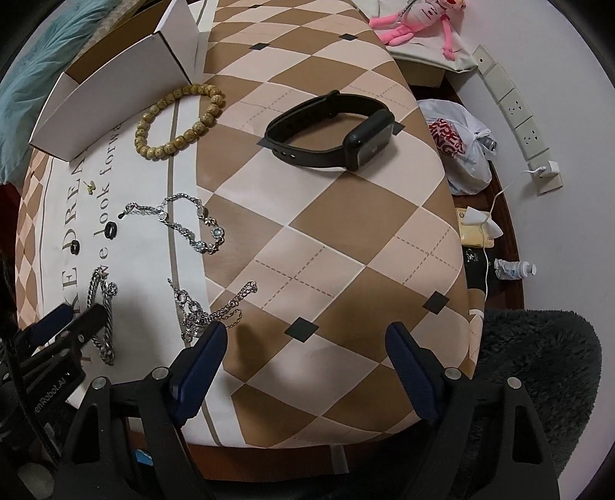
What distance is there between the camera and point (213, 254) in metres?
0.136

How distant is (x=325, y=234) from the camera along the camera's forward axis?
0.441 ft

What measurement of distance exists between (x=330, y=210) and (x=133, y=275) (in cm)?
14.3

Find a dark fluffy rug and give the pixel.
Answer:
[538,369]

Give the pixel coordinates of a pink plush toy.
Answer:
(419, 19)

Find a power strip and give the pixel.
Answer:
(514, 110)

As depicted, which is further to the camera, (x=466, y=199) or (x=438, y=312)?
(x=466, y=199)

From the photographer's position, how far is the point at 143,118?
13.8 cm

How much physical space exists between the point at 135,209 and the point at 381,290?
17.8 centimetres

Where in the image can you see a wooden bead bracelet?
[179,121]

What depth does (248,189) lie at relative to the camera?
137 mm

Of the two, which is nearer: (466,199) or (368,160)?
(368,160)

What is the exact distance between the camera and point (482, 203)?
55.6 centimetres

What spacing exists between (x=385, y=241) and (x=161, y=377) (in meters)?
0.130

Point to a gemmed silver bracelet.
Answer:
(191, 226)

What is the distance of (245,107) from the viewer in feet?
0.465

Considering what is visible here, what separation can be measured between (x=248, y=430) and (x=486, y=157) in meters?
0.714

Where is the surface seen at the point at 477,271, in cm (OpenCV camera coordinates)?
(47.3, 2.6, 52.5)

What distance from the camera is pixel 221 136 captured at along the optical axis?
141 mm

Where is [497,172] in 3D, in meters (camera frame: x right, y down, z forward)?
(0.559, -0.260, 0.482)

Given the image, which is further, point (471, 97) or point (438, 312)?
point (471, 97)

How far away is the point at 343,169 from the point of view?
13.6 centimetres

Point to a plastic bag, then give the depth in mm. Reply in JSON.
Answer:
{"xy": [457, 141], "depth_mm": 400}
